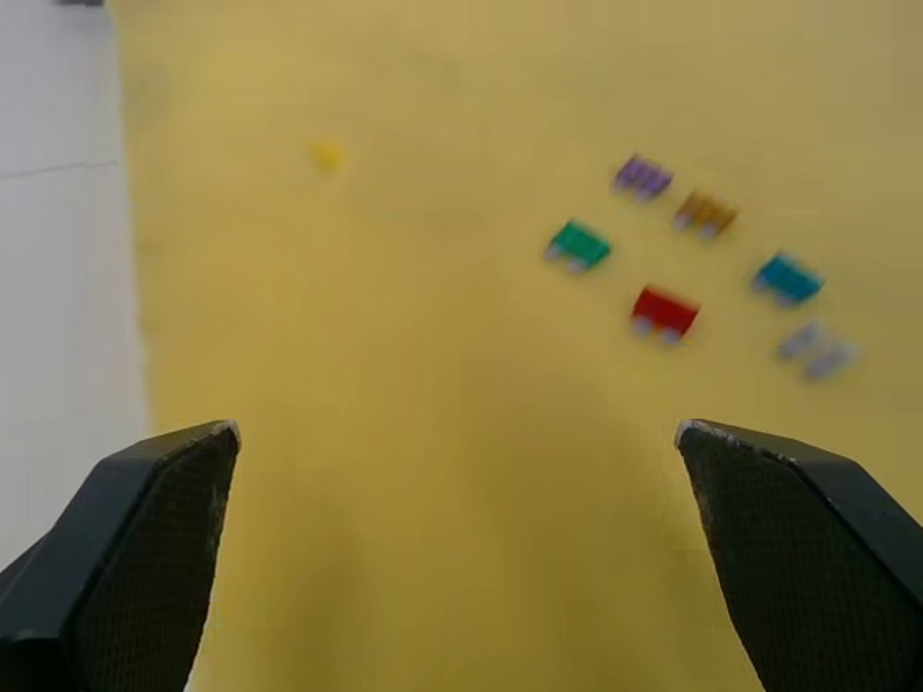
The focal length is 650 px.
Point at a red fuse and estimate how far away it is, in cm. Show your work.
Location: (658, 311)
Opposite edges: (636, 306), (689, 328)
Span in pixels = √((689 − 636)² + (328 − 306)²) = 57 px
True span ≈ 1.8 cm
Depth = focal length × true span / span in pixels = 650 × 1.8 / 57 = 20.5 cm
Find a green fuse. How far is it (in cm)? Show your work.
Location: (575, 244)
Opposite edges: (555, 237), (602, 260)
Span in pixels = √((602 − 555)² + (260 − 237)²) = 52 px
True span ≈ 1.8 cm
Depth = focal length × true span / span in pixels = 650 × 1.8 / 52 = 22.5 cm
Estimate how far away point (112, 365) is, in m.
0.197
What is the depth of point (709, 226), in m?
0.234
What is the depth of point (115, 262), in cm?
22.8
